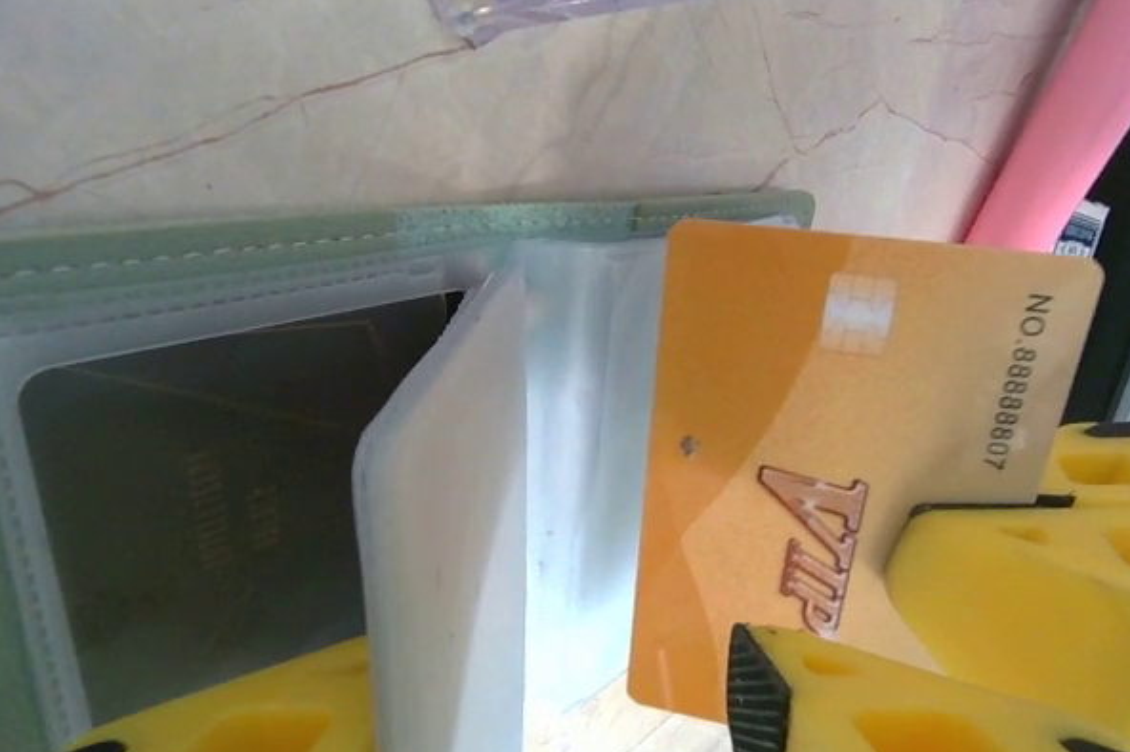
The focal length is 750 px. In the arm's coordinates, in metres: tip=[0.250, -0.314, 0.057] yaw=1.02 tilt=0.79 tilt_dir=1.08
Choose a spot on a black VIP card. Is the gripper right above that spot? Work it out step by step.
Black VIP card: pixel (195, 462)
Spot straight below the gripper: (513, 608)
Error right in the image ≈ -0.028 m
Error up in the image ≈ 0.025 m
Image right, in the arm's axes = (cos(yaw), sin(yaw)) = (cos(1.02), sin(1.02)) = (0.523, 0.852)
Image up, in the arm's axes = (-sin(yaw), cos(yaw)) = (-0.852, 0.523)
Move = error right × image right + error up × image up = -0.028 × (0.523, 0.852) + 0.025 × (-0.852, 0.523) = (-0.036, -0.011) m
New position = tip + move = (0.250, -0.314) + (-0.036, -0.011) = (0.214, -0.325) m
Distance to move = √((-0.036)² + (-0.011)²) = 0.038 m
Lined up (within 0.02 m)? 0.038 ≥ 0.02, so no
